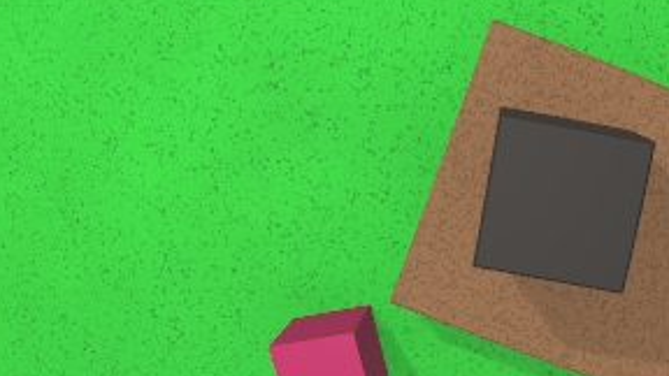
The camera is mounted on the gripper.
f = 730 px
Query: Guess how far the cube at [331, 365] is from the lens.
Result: 204 millimetres
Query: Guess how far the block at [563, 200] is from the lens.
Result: 153 millimetres
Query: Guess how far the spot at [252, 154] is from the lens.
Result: 227 millimetres
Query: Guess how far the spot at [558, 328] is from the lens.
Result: 192 millimetres
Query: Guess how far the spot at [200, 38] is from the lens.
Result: 225 millimetres
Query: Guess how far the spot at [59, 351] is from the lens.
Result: 257 millimetres
